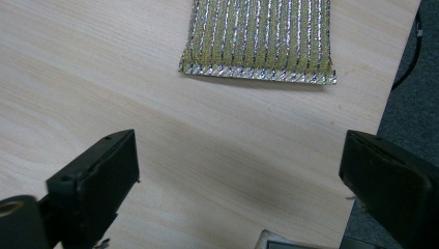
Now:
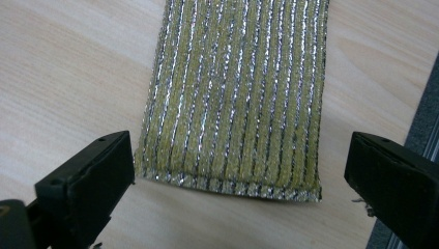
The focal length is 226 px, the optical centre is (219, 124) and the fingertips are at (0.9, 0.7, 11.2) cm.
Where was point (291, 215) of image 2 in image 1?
[313, 102]
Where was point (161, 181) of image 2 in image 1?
[204, 74]
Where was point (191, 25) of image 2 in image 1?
out of view
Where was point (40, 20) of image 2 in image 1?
out of view
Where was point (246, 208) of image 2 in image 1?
[275, 97]
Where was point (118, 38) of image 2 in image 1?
out of view
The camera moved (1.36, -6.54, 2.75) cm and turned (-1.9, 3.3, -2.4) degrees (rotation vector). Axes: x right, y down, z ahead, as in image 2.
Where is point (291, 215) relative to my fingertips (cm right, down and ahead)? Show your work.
Same point in image 1: (313, 102)
Lens distortion: small
With the camera's turn undone = (313, 102) rotated by (1.9, -3.3, 2.4) degrees = (299, 99)
Parallax in y = 99 - 215 = -116 px
Pixels from centre = 99 - 124 = -25 px
Depth = (focal length · move down - pixels from centre · move ahead) / parallax = (226 · (-6.54) - (-25) · 2.75) / (-116) = (-1478.04 - (-68.75)) / (-116) = -1409.29 / (-116) = 12.1 cm
Right of the camera = (x - centre x) · depth / focal length = (291 - 219) · 12.1 / 226 = 3.9 cm
Down from the camera = (y - centre y) · depth / focal length = (215 - 124) · 12.1 / 226 = 4.9 cm
From the fingertips = (right, down, depth) - fingertips = (3.9, 4.9, 12.1) - (0.9, 0.7, 11.2) = (3.0, 4.2, 0.9) cm
Between the fingers? no
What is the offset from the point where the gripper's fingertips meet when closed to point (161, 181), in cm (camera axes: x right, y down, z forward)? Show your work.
Same point in image 1: (204, 74)
Lens distortion: small
With the camera's turn undone = (204, 74) rotated by (1.9, -3.3, 2.4) degrees = (193, 65)
Parallax in y = 65 - 181 = -116 px
Pixels from centre = 65 - 124 = -59 px
Depth = (focal length · move down - pixels from centre · move ahead) / parallax = (226 · (-6.54) - (-59) · 2.75) / (-116) = (-1478.04 - (-162.25)) / (-116) = -1315.79 / (-116) = 11.3 cm
Right of the camera = (x - centre x) · depth / focal length = (161 - 219) · 11.3 / 226 = -2.9 cm
Down from the camera = (y - centre y) · depth / focal length = (181 - 124) · 11.3 / 226 = 2.9 cm
From the fingertips = (right, down, depth) - fingertips = (-2.9, 2.9, 11.3) - (0.9, 0.7, 11.2) = (-3.8, 2.2, 0.1) cm
Between the fingers? no
